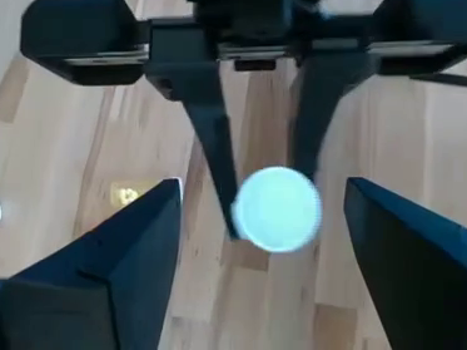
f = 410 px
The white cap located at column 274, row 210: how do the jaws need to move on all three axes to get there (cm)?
0.4 cm to the right, then 1.8 cm down, then 2.1 cm forward
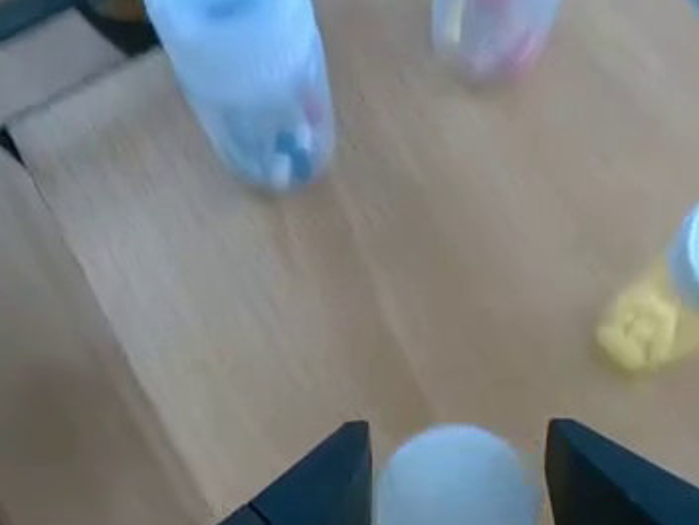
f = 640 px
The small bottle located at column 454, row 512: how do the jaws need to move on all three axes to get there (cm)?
0.4 cm to the left, then 0.2 cm down, then 1.6 cm back
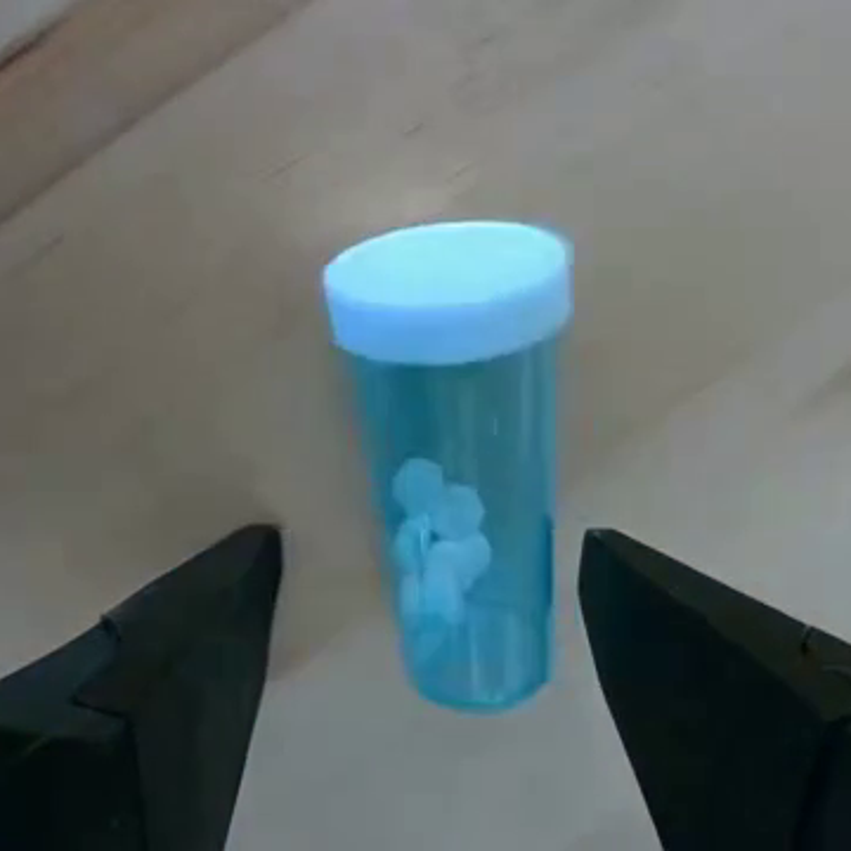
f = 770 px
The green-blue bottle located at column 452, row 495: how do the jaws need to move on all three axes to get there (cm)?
0.2 cm to the right, then 0.8 cm up, then 0.6 cm forward
